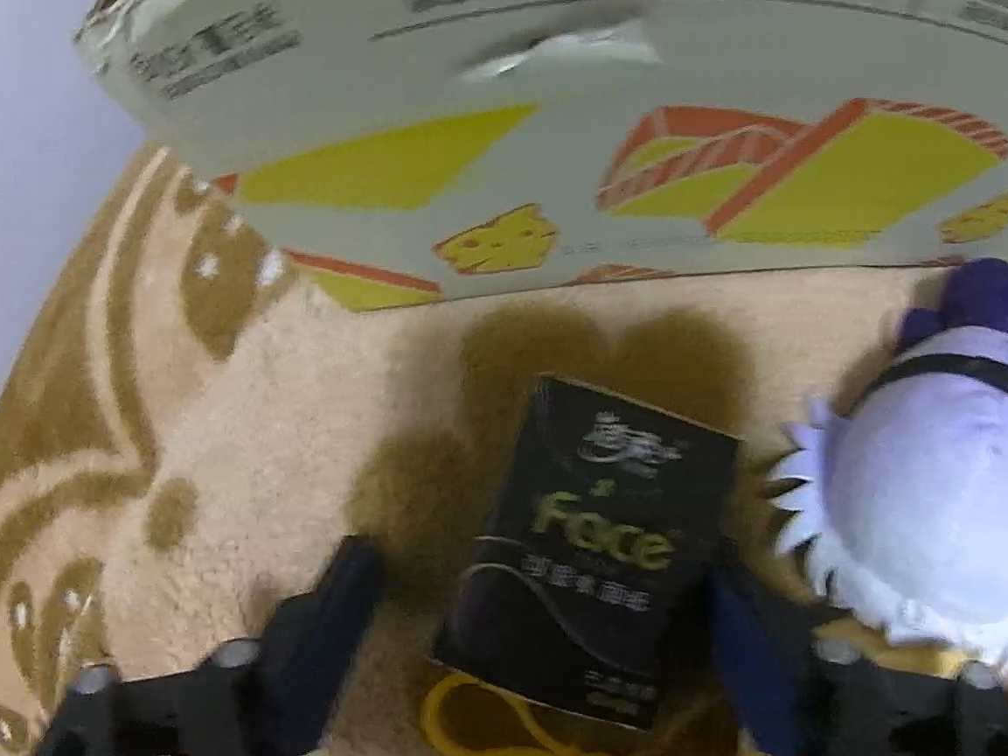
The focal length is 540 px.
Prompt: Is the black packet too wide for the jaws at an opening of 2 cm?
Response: Yes.

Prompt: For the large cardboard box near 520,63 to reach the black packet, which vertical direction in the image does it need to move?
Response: Down.

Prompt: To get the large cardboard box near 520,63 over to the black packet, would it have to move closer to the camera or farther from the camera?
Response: Farther.

